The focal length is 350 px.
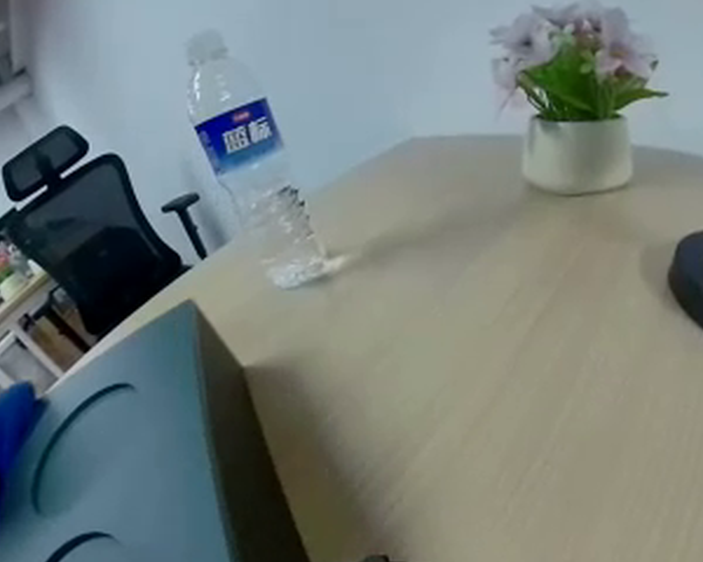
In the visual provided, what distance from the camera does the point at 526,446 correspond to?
0.14m

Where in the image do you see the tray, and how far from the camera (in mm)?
[111,485], 124 mm

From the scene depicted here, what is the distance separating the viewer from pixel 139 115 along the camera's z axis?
5.667 ft

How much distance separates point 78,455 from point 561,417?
248 millimetres

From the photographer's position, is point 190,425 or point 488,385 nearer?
point 190,425

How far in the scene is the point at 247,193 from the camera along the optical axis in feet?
1.01

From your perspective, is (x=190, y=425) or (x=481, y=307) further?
(x=481, y=307)

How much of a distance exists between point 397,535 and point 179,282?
0.46 meters

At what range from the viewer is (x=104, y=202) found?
1.33 metres

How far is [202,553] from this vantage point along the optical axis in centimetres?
9.2

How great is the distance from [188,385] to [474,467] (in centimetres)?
14.2

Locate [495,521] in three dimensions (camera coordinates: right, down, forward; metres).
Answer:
(0.061, 0.099, 0.118)

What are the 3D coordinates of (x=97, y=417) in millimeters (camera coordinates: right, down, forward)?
(-137, 63, 160)

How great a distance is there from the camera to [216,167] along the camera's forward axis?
0.964 ft

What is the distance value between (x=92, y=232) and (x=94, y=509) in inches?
59.84

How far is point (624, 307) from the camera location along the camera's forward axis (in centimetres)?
19.9

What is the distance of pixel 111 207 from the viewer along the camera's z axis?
1.35 m

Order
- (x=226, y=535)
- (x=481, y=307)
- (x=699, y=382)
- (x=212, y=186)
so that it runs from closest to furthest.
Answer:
(x=226, y=535), (x=699, y=382), (x=481, y=307), (x=212, y=186)
